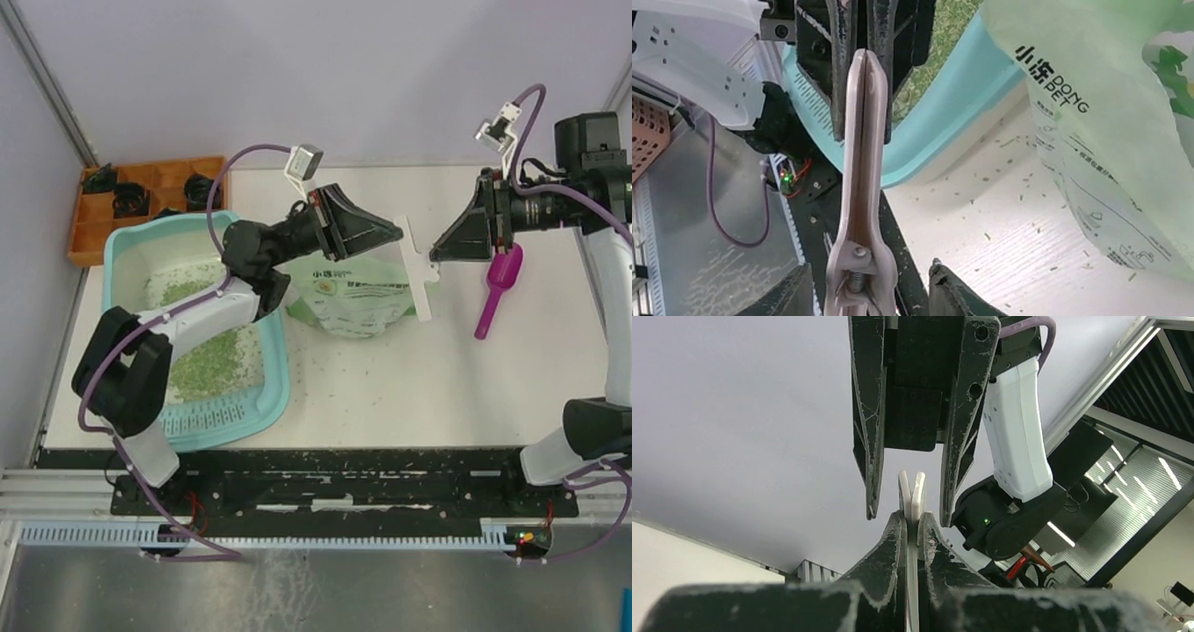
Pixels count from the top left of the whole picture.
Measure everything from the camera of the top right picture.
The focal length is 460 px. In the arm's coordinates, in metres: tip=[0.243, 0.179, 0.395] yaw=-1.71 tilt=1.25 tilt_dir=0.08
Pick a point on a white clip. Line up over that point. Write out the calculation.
White clip: at (859, 173)
Where the gripper would land: (874, 274)
Gap right in the picture ≈ 0.004 m
Gap up in the picture ≈ 0.029 m
Picture right, in the arm's axes = (cos(yaw), sin(yaw)) = (cos(-1.71), sin(-1.71)) = (-0.139, -0.990)
Picture up, in the arm's axes = (-sin(yaw), cos(yaw)) = (0.990, -0.139)
Move = gap right × picture right + gap up × picture up = 0.004 × (-0.139, -0.990) + 0.029 × (0.990, -0.139) = (0.028, -0.008) m
Target = tip + move = (0.243, 0.179) + (0.028, -0.008) = (0.271, 0.171) m
Length of the move = √(0.028² + (-0.008)²) = 0.029 m
Lined up before moving (within 0.02 m)? 0.029 ≥ 0.02, so no
